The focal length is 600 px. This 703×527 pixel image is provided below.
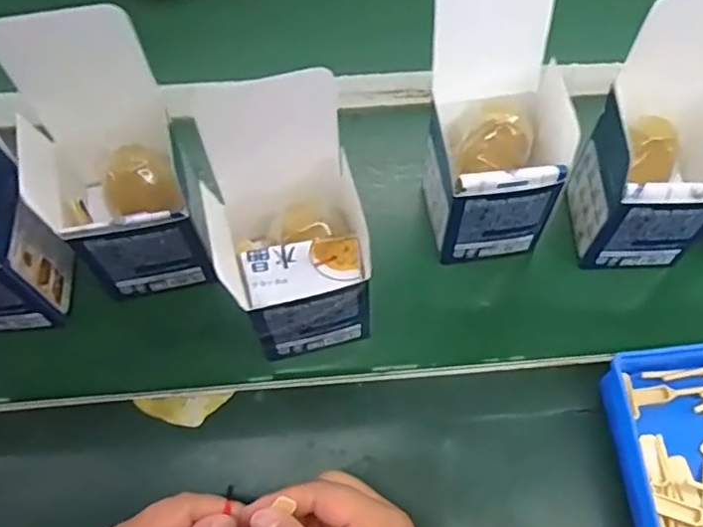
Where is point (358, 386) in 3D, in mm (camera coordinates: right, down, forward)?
(6, 93, 439)

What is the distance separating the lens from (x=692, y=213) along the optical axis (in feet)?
1.39

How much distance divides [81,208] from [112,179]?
0.094 feet

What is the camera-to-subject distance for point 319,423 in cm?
42.5

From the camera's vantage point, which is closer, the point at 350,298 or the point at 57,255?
the point at 350,298

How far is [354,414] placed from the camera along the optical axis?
1.397 feet

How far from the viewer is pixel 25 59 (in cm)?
39.4

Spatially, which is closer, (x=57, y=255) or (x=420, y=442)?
(x=420, y=442)

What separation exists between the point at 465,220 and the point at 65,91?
0.28 metres

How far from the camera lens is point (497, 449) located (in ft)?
1.35

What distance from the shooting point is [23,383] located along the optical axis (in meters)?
0.49

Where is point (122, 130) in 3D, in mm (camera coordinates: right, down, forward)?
(-154, -86, 434)

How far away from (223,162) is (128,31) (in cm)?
9.2

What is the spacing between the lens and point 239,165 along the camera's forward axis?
1.279 feet

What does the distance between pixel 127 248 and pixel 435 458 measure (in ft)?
0.85

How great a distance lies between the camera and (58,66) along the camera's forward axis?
1.303ft

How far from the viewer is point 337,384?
441 millimetres

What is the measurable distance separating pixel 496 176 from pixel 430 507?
0.757 ft

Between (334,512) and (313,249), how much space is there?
168 millimetres

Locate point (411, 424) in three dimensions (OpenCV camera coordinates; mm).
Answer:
(43, 116, 419)
